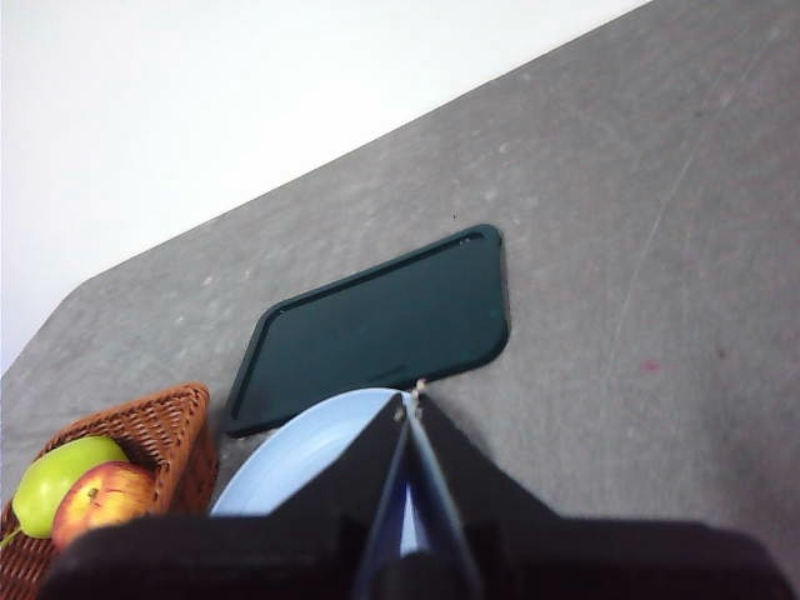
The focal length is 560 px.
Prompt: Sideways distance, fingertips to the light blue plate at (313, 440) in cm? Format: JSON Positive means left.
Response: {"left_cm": 7.1}

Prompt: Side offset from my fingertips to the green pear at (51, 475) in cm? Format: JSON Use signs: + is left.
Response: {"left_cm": 27.7}

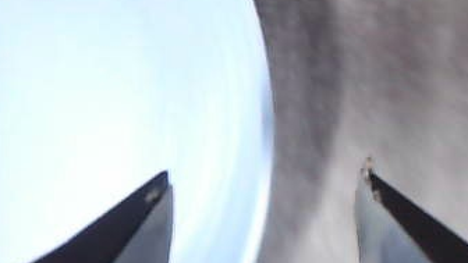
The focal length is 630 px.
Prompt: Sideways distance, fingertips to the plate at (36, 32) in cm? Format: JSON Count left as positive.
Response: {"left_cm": 8.0}

